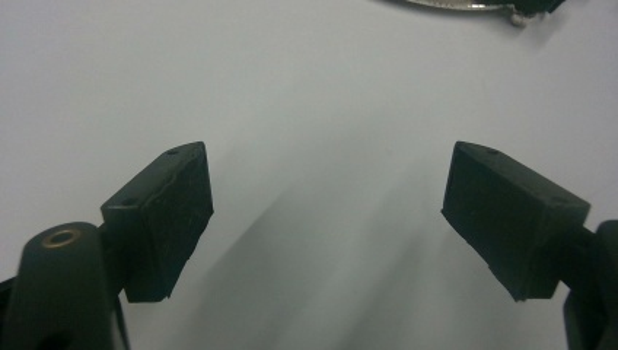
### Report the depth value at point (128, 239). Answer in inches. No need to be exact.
approx. 3 in

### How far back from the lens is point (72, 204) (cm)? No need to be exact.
approx. 12 cm

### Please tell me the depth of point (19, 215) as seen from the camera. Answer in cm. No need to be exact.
approx. 12 cm

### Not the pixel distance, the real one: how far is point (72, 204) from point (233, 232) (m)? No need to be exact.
approx. 0.06 m

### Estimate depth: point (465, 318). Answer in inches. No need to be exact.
approx. 4 in

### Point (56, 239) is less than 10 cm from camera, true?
yep

